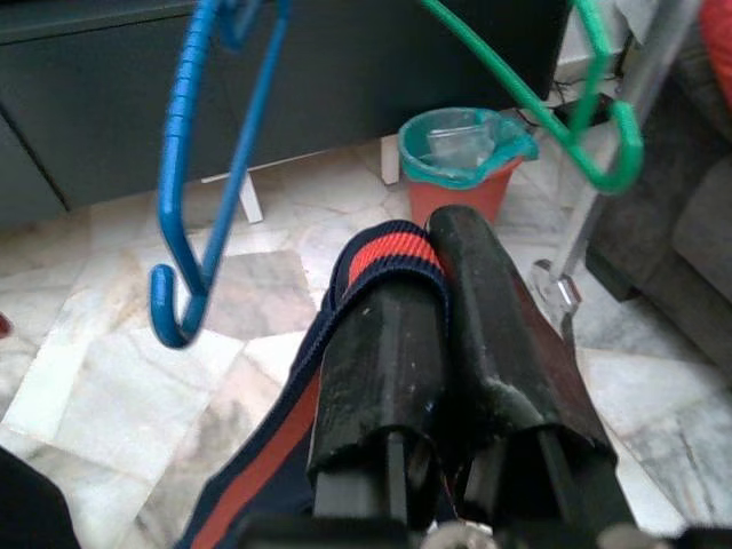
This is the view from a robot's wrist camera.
<question>Does the camera see the spot at [342, 214] from a shorter distance than the spot at [261, 321]? Yes or no?</question>
<answer>no</answer>
<question>From this vantage point, how far off is the spot at [625, 356]? Round it.</question>
<answer>0.91 m</answer>
<question>What's the range from the camera to the spot at [335, 120]? Round it.</question>
<answer>1.01 m</answer>
<question>Determine whether the spot at [586, 398] is located at a distance greater than 0.043 m from the camera. Yes or no?</question>
<answer>yes</answer>
